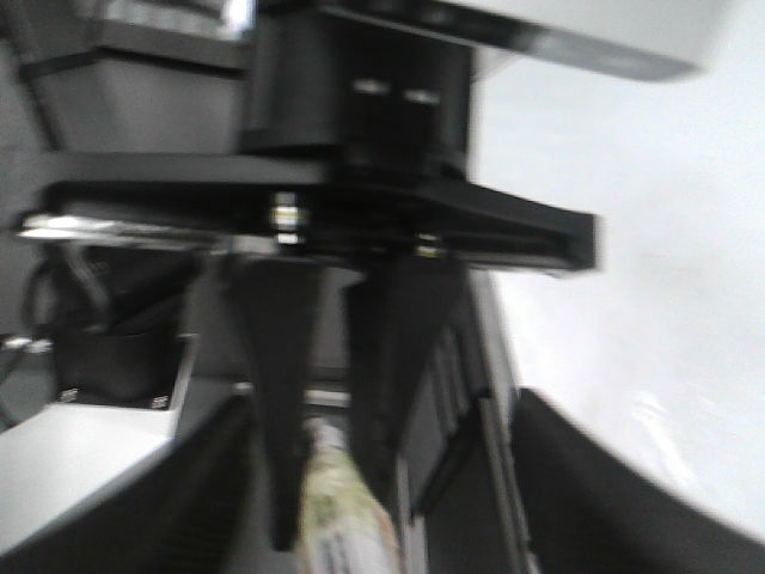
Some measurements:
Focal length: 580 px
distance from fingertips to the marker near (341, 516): 0.018 m
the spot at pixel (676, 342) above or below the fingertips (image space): above
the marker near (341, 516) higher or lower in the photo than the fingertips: lower
